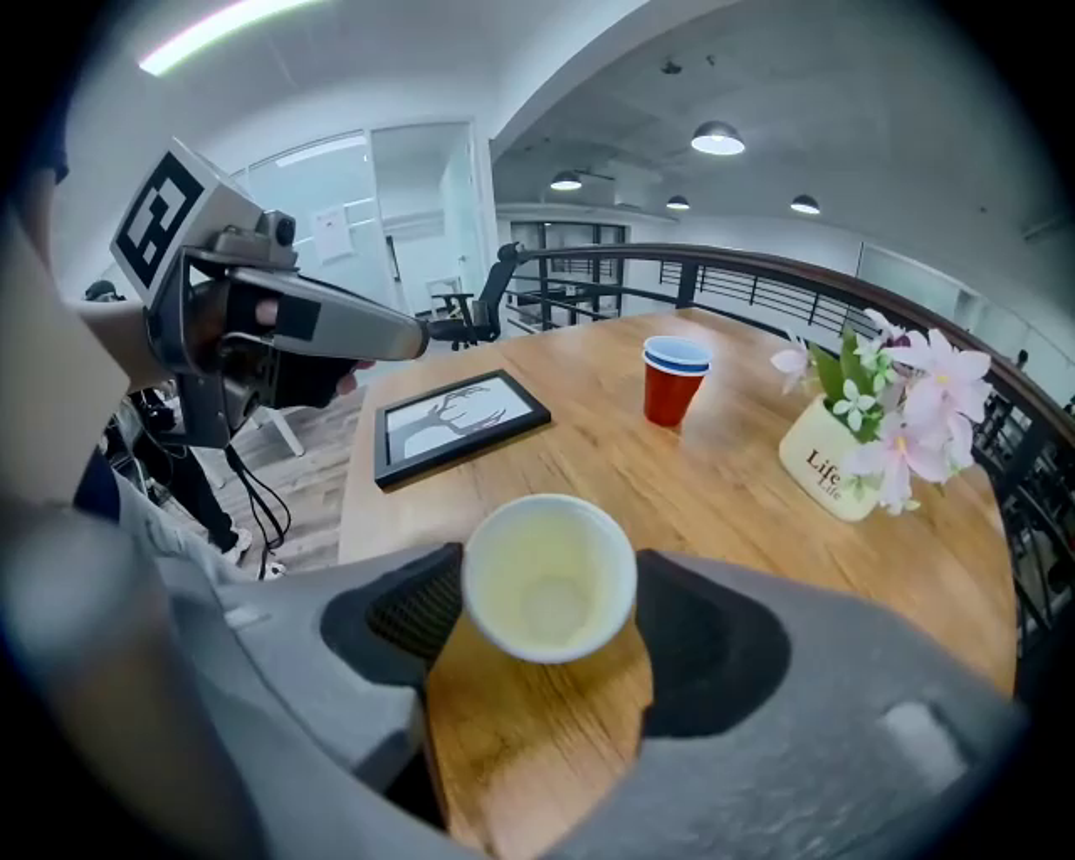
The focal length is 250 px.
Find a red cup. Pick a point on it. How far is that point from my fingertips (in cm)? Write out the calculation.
Where the fingertips would meet: pixel (525, 546), depth ~ 10.7 cm
Red cup: pixel (672, 398), depth ~ 26.1 cm
Ahead = object depth - fingertip depth = 26.1 - 10.7 = 15.4 cm
Right of the fingertips ~ 15.1 cm
Down from the fingertips ~ -8.3 cm
Straight-line distance = sqrt(ahead**2 + right**2 + down**2) = sqrt(15.4**2 + 15.1**2 + (-8.3)**2) = 23.1 cm
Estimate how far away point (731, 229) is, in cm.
377.2
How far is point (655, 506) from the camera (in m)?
0.21
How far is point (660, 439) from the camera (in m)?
0.27
